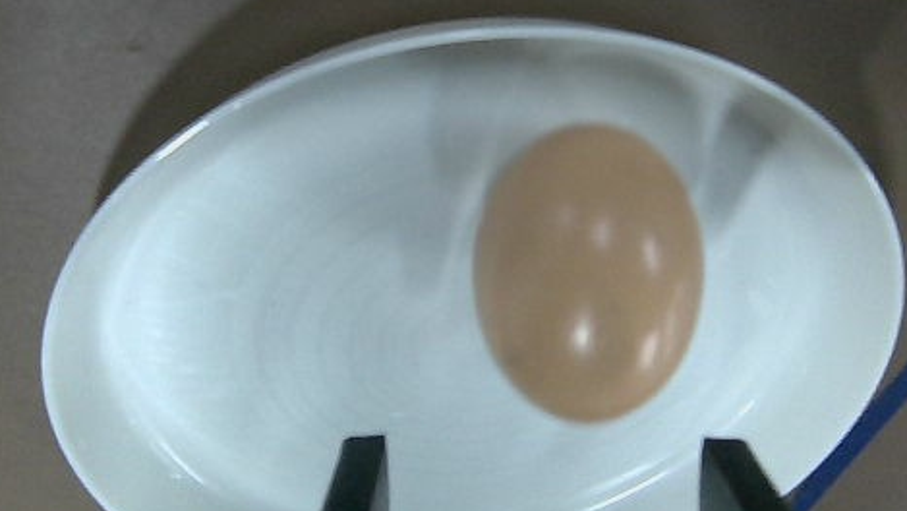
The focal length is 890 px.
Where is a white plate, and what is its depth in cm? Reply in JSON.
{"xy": [256, 370], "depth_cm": 21.0}
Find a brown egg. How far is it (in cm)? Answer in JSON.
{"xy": [588, 273], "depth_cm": 18.3}
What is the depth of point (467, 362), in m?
0.216
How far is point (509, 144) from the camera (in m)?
0.178
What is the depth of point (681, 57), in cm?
16.0
